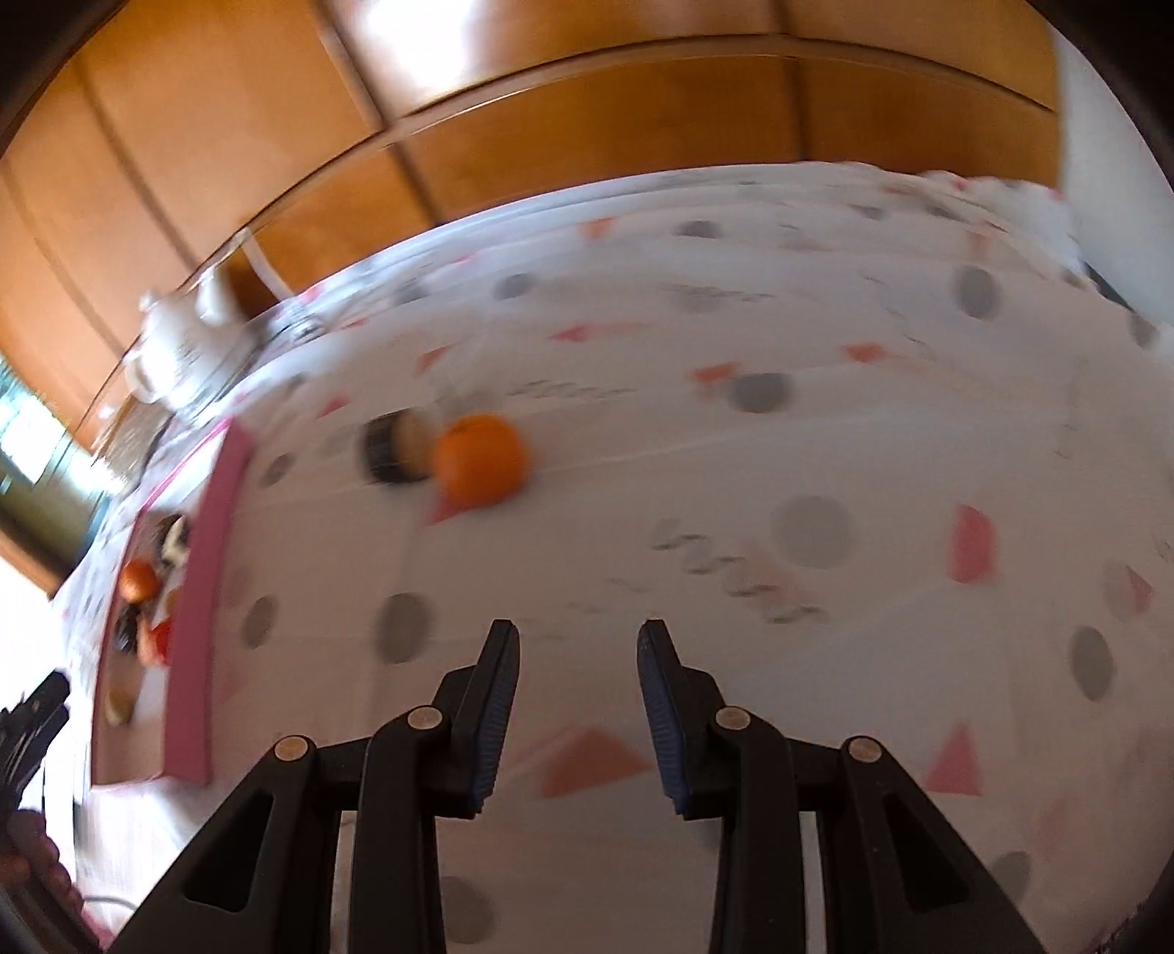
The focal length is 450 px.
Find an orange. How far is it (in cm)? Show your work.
Location: (478, 459)
Endpoints: (438, 480), (522, 439)
Apparent size = sqrt((522 - 438)^2 + (480 - 439)^2) = 93 px
Real size: about 3.9 cm
Depth = focal length * real size / apparent size = 450 * 3.9 / 93 = 18.9 cm
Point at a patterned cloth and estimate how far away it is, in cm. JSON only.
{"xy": [841, 422], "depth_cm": 16.5}
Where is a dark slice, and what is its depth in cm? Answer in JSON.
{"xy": [397, 442], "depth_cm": 19.3}
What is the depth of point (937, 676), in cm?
10.2
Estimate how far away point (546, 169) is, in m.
0.343
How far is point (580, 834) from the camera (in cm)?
11.0
